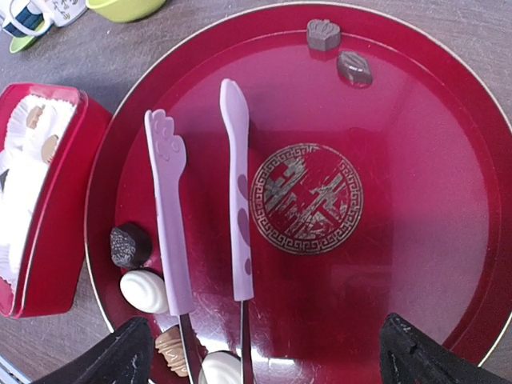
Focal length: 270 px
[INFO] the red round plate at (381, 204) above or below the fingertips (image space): above
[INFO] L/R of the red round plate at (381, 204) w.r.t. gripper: right
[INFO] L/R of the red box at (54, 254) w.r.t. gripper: left
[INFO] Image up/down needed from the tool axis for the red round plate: up
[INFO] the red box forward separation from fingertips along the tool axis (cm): 6.0
